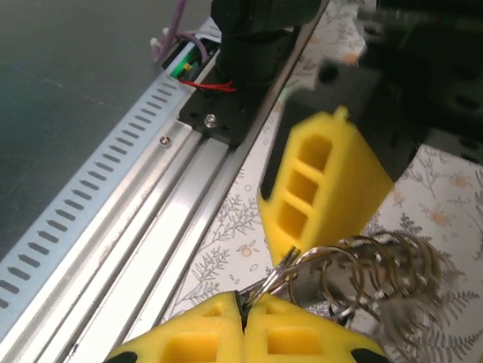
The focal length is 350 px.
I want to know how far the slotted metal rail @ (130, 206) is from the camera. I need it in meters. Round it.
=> 0.30
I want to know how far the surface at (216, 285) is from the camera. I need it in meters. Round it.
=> 0.27
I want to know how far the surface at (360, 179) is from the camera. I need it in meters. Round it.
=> 0.11
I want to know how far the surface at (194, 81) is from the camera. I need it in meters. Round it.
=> 0.39
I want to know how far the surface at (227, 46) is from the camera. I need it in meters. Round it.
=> 0.34
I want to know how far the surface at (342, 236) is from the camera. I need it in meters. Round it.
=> 0.12
